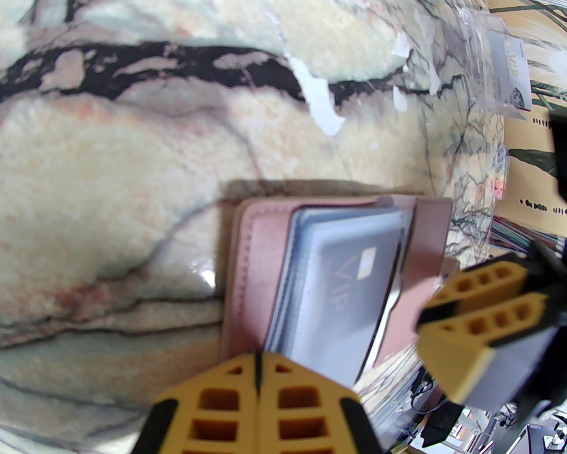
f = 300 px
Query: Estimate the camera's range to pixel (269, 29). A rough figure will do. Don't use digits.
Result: seven centimetres
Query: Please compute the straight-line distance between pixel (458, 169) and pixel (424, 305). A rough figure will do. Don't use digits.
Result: fourteen centimetres
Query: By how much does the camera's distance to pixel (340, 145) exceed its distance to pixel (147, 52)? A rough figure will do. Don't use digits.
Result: four centimetres
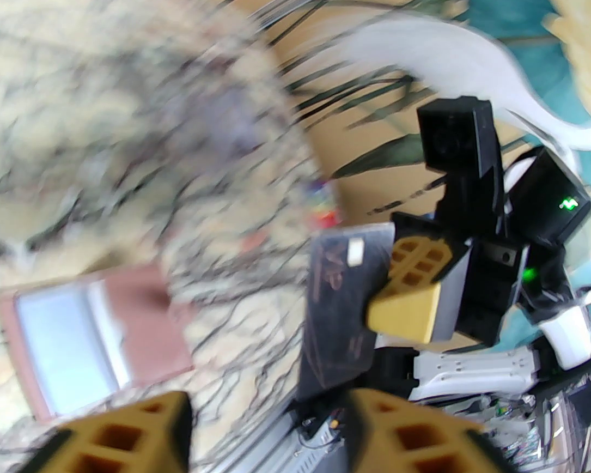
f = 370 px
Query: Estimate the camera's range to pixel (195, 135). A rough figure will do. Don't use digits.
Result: forty-six centimetres
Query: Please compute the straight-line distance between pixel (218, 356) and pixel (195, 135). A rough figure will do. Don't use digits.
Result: twenty-eight centimetres
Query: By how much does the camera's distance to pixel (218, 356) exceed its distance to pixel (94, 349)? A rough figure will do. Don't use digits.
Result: thirteen centimetres
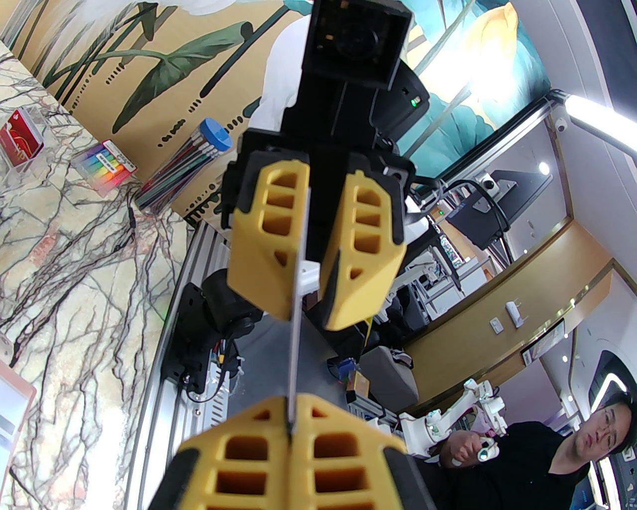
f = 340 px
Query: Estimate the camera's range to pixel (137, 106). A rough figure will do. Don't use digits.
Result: fifty-nine centimetres
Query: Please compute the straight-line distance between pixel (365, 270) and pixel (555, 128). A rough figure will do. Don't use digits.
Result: three hundred two centimetres
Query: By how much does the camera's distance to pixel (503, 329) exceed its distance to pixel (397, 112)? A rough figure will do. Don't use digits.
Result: two hundred thirty-five centimetres
